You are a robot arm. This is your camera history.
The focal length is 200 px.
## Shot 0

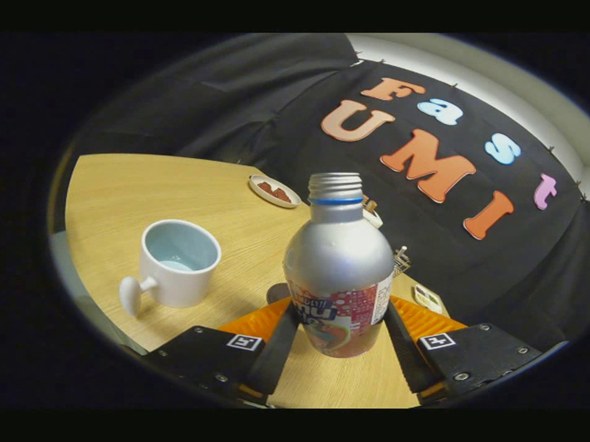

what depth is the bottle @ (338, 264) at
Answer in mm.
93
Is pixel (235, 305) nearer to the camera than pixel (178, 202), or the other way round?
pixel (235, 305)
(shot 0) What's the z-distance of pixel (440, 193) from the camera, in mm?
707
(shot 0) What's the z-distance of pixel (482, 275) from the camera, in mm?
604
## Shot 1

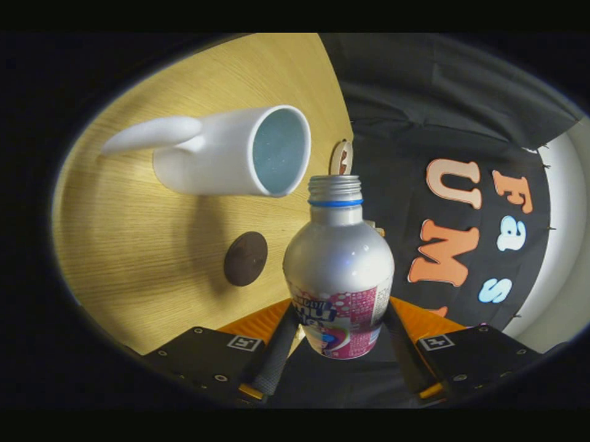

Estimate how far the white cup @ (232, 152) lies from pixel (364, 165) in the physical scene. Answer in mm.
781
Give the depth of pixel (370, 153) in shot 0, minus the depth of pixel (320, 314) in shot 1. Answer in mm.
766
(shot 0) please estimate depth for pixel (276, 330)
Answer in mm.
96
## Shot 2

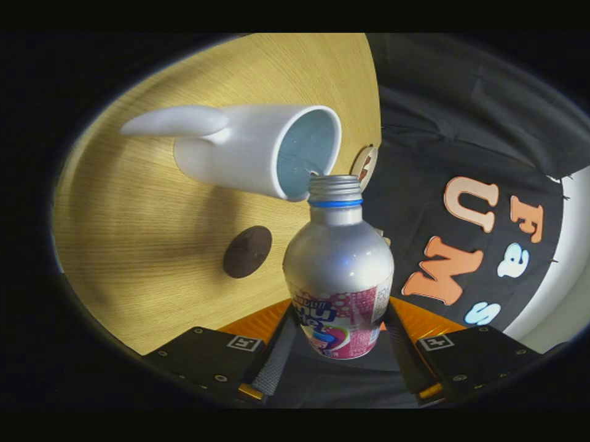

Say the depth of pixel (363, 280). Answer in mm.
91
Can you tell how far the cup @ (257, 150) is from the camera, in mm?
90
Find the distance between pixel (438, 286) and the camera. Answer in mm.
657
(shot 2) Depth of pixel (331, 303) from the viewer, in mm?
96
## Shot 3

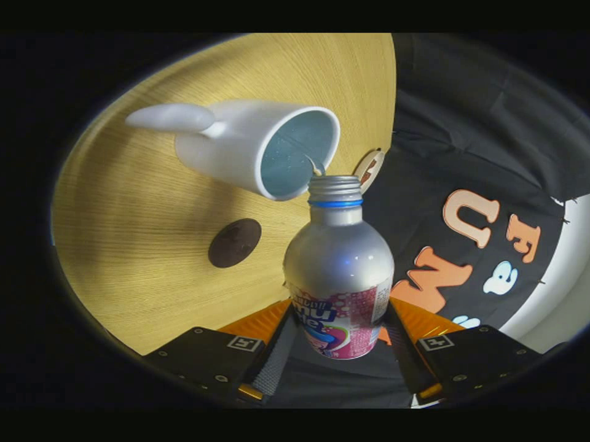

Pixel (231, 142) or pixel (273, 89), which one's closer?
pixel (231, 142)
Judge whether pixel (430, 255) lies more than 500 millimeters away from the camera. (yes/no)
yes
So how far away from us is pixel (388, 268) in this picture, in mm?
98
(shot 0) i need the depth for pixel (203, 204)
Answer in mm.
423
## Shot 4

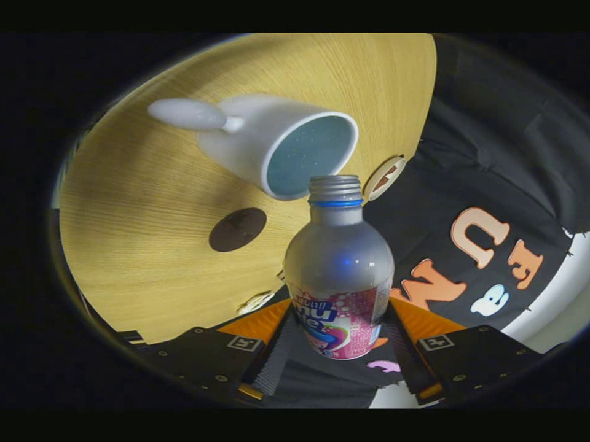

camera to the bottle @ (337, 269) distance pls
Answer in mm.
93
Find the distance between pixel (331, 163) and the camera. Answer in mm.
164
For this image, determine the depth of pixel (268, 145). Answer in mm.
96
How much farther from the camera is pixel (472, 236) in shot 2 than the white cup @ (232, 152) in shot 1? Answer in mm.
483
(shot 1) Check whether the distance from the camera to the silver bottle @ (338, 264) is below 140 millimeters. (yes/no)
yes
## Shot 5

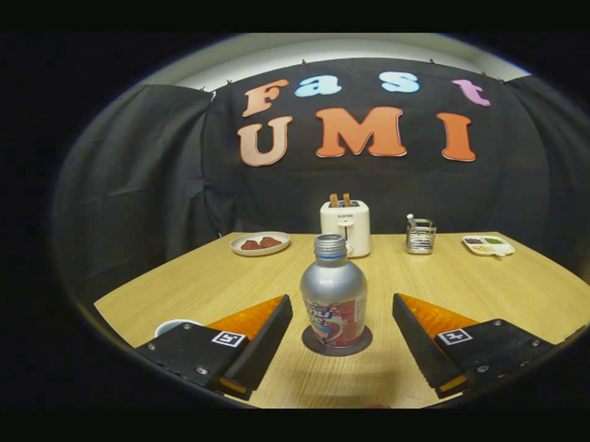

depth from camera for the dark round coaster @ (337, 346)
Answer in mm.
221
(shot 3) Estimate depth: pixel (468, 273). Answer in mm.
561
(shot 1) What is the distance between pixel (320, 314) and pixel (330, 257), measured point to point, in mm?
43
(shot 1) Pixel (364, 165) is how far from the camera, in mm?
768
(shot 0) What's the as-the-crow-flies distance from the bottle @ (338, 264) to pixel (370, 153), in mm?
939
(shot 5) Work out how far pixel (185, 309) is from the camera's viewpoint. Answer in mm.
350
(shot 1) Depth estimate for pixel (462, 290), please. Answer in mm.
582
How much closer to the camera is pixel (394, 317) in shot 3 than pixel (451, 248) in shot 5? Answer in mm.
398
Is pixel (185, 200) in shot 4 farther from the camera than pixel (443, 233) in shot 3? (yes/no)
no
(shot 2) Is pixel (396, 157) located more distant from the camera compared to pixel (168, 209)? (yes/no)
yes
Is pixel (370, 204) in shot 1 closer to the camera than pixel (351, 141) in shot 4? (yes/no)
no
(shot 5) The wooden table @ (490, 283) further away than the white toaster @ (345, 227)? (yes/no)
no
